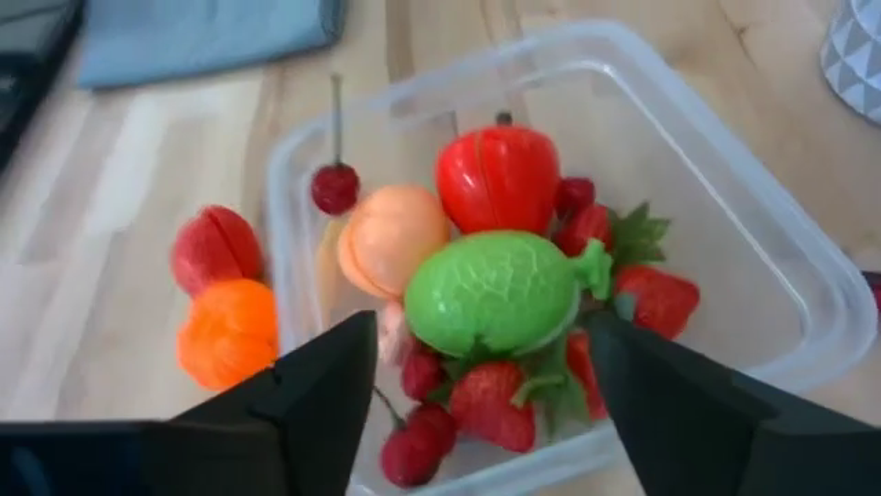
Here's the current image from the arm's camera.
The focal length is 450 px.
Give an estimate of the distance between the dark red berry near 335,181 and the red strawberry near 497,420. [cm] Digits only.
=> 12.2
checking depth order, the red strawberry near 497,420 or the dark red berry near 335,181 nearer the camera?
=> red strawberry
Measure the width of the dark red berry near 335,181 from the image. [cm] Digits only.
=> 2.1
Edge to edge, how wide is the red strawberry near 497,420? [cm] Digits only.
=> 3.0
